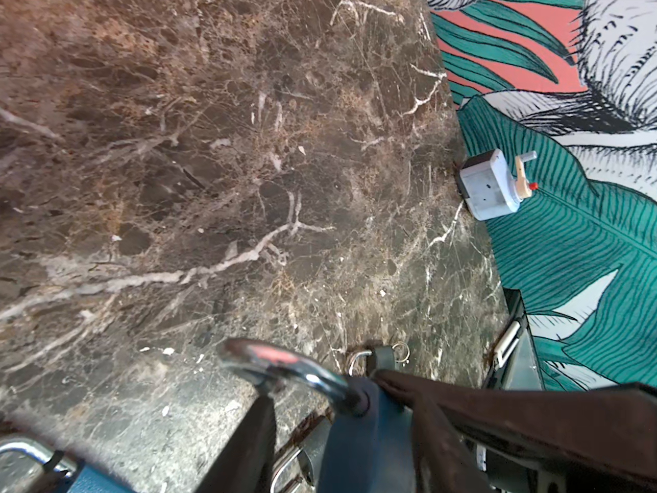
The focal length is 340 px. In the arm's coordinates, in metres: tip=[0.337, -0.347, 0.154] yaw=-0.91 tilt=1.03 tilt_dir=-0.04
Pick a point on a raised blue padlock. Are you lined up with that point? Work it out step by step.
Raised blue padlock: pixel (363, 466)
Spot straight below the gripper: (144, 364)
Error right in the picture ≈ 0.011 m
Error up in the picture ≈ -0.015 m
Picture right, in the arm's axes = (cos(yaw), sin(yaw)) = (cos(-0.91), sin(-0.91)) = (0.614, -0.790)
Picture up, in the arm's axes = (-sin(yaw), cos(yaw)) = (0.790, 0.614)
Move = error right * picture right + error up * picture up = 0.011 * (0.614, -0.790) + (-0.015) * (0.790, 0.614) = (-0.005, -0.018) m
Target = tip + move = (0.337, -0.347) + (-0.005, -0.018) = (0.332, -0.365) m
Length of the move = sqrt((-0.005)^2 + (-0.018)^2) = 0.019 m
Lined up (within 0.02 m)? 0.019 < 0.02, so yes
